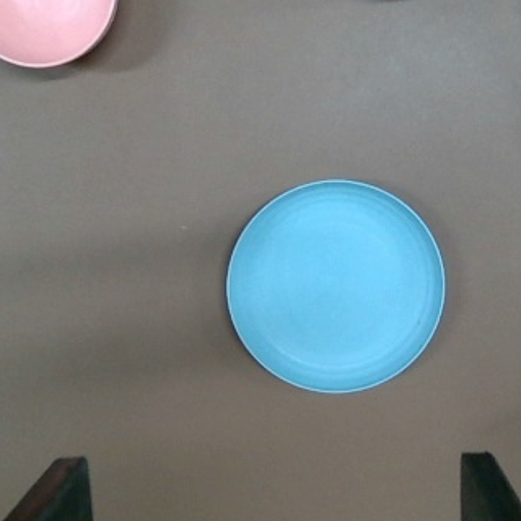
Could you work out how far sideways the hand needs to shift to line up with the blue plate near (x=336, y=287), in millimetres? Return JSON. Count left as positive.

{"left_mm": -30}

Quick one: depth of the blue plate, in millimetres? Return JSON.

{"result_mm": 594}

